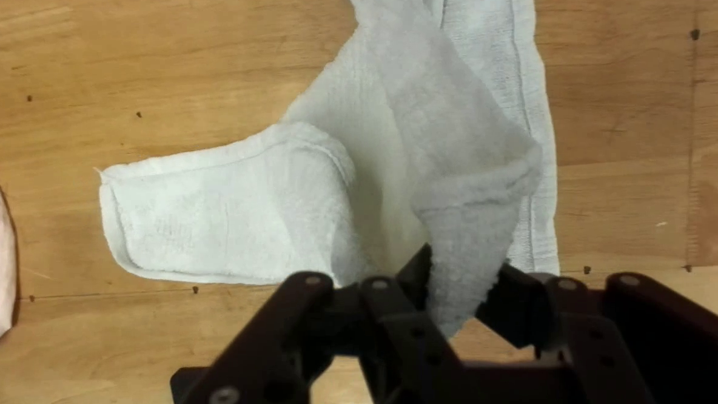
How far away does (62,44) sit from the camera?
338mm

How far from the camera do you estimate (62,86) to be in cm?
34.5

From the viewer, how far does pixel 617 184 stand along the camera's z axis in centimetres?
29.6

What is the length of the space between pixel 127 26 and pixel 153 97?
53 millimetres

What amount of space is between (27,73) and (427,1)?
1.008ft

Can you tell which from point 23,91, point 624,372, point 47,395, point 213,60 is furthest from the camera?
point 47,395

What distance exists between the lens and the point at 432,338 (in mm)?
94

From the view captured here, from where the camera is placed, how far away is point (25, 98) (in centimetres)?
35.2

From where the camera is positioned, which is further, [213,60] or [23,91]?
[23,91]

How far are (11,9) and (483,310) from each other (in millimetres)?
403

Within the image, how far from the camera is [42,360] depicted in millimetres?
398

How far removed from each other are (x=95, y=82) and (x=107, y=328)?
20.3 centimetres

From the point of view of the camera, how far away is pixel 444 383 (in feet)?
0.263

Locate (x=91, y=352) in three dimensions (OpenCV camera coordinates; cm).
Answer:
(-23.1, 13.0, 38.8)

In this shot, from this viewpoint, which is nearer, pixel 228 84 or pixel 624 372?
pixel 624 372

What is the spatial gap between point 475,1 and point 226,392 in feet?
0.890

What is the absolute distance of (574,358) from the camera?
87 mm

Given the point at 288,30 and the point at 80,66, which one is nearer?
the point at 288,30

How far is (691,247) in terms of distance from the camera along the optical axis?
0.295m

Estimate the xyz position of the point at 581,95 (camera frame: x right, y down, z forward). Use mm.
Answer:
(145, -70, 289)

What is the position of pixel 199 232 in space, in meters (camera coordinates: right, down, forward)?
(-0.121, 0.023, 0.339)

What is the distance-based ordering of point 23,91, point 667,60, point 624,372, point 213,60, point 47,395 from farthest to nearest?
point 47,395
point 23,91
point 213,60
point 667,60
point 624,372

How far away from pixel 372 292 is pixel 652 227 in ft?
0.867
